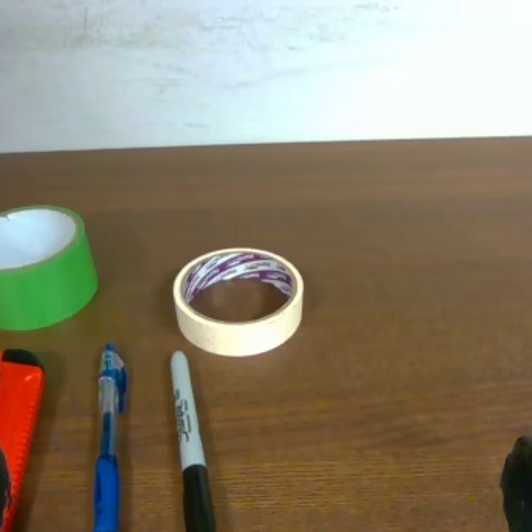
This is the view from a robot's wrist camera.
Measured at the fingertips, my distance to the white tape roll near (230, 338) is 23.0 cm.
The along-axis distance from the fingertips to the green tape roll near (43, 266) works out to 23.0 cm.
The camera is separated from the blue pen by 31.7 cm.
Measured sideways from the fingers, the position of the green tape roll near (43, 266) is 14.1 cm left.
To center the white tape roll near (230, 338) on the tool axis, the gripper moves 1.9 cm left and 10.3 cm down.
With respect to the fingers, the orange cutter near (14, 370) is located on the left.
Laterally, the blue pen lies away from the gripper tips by 9.2 cm left.
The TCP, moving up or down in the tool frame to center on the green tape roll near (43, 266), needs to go 6.3 cm down.
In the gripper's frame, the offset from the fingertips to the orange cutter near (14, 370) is 14.8 cm left, 10.9 cm down and 18.0 cm forward.
